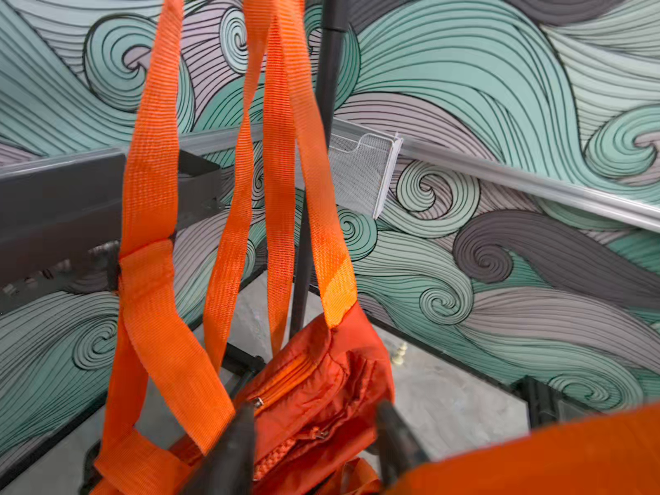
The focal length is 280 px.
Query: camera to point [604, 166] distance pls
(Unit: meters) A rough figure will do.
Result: 0.47 meters.
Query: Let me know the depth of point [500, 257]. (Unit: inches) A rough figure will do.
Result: 24 inches.
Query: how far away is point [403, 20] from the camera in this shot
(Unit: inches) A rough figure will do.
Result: 20 inches.
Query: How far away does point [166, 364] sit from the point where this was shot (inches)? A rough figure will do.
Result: 7 inches.
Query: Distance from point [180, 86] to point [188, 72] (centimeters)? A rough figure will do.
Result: 3 centimeters.
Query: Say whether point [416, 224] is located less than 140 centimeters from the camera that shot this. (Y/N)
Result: Y.
